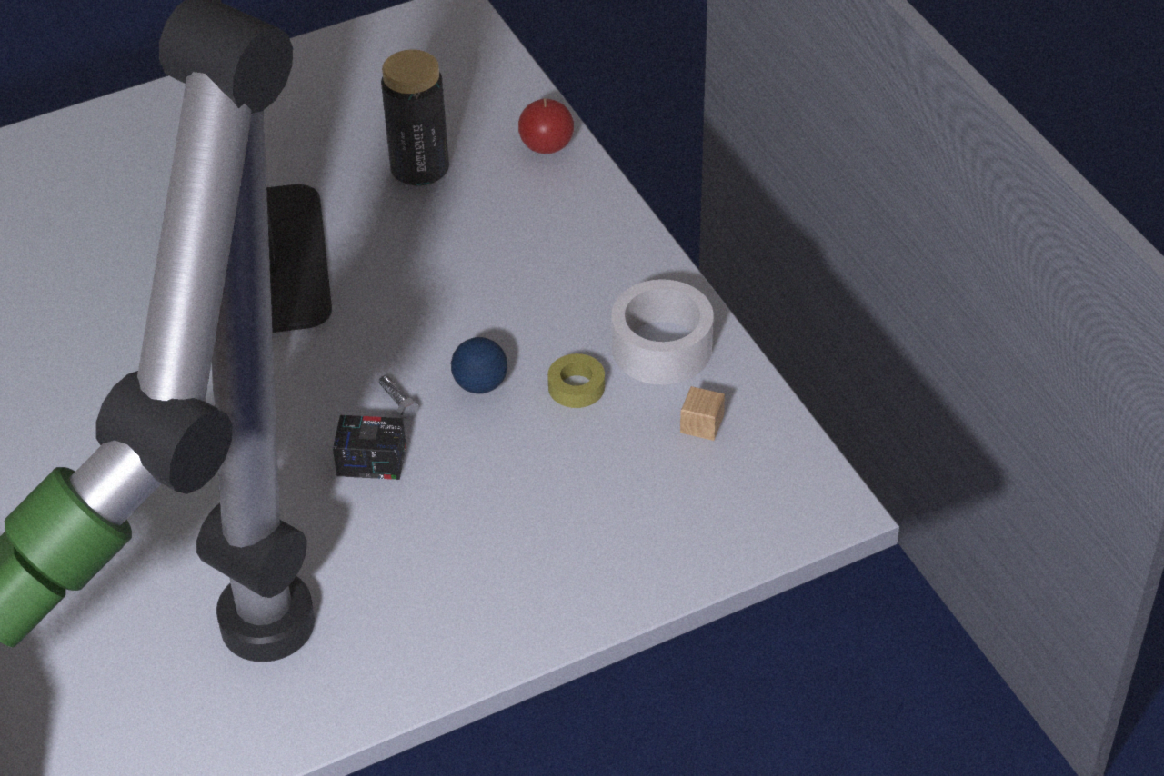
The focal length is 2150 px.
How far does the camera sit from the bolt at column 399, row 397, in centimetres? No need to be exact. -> approx. 214 centimeters
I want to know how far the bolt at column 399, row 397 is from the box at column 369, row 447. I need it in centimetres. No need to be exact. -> approx. 10 centimeters
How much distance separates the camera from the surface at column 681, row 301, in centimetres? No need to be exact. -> approx. 220 centimeters
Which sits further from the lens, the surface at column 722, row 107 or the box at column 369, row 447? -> the surface at column 722, row 107
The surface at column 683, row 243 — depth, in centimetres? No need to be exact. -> approx. 330 centimeters
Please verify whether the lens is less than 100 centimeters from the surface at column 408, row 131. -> nope
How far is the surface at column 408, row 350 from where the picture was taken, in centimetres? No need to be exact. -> approx. 220 centimeters
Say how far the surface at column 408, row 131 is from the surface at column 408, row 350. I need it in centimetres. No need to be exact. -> approx. 26 centimeters
